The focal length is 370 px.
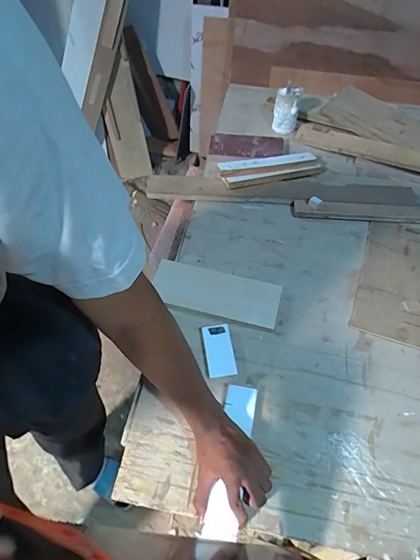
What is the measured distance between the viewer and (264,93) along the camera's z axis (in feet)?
3.33

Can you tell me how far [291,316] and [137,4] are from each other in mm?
1491

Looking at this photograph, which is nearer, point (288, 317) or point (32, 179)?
point (32, 179)

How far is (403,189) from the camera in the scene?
860 millimetres

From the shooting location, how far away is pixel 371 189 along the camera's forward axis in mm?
850

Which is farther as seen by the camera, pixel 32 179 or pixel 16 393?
pixel 16 393

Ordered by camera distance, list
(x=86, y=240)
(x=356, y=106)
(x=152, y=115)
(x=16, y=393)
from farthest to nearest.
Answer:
1. (x=152, y=115)
2. (x=356, y=106)
3. (x=16, y=393)
4. (x=86, y=240)

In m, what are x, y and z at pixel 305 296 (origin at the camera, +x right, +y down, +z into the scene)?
(0.185, 0.032, 0.713)

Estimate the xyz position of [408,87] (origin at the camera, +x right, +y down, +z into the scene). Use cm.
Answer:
(75.6, -73.4, 139.0)

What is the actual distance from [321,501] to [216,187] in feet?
2.10

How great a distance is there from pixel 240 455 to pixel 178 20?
5.148 ft

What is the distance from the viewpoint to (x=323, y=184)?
87.5 cm

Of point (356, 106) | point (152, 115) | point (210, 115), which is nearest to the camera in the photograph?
point (356, 106)

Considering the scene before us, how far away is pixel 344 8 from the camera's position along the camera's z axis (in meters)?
1.22

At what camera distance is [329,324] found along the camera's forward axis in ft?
2.25

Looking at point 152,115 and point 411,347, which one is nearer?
point 411,347

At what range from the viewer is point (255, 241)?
792 millimetres

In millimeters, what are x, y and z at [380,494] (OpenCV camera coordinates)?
(250, 314, 542)

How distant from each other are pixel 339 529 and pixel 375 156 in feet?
2.53

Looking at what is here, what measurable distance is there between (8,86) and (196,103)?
1590 millimetres

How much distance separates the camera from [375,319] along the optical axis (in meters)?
0.69

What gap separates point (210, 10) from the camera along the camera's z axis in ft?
4.41

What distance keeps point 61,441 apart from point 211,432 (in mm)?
611
